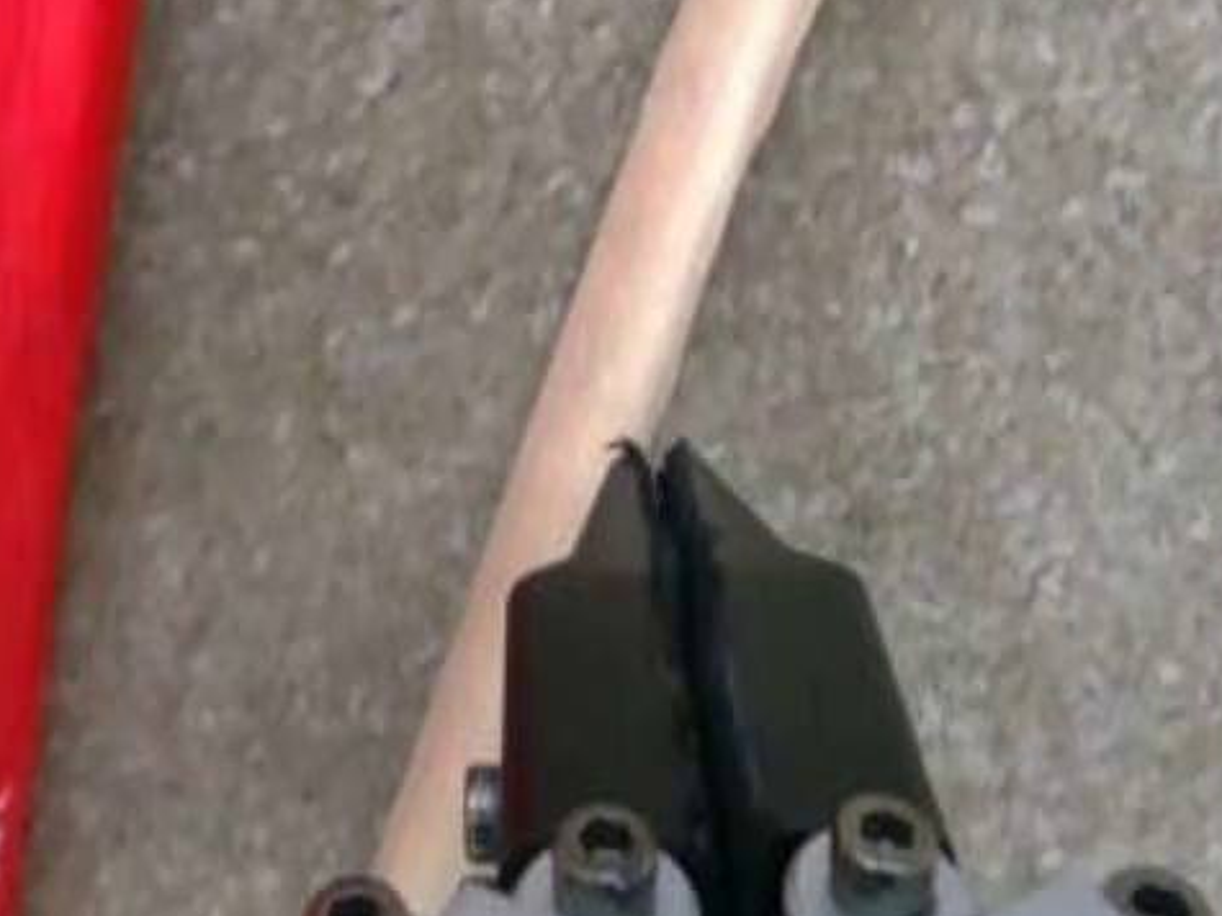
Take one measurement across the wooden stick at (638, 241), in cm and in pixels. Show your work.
Real size ~ 1.4 cm
Edge pixels: (600, 227), (708, 269)
Size in pixels = sqrt((708 - 600)**2 + (269 - 227)**2) = 116 px
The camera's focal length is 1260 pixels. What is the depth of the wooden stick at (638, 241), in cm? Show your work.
Depth = focal length * real size / size in pixels = 1260 * 1.4 / 116 = 15.2 cm
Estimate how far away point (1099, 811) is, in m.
0.176
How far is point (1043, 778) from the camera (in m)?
0.176
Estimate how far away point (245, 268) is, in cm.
17.3
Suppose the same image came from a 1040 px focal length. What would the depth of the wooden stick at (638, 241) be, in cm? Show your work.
Depth = focal length * real size / size in pixels = 1040 * 1.4 / 116 = 12.6 cm
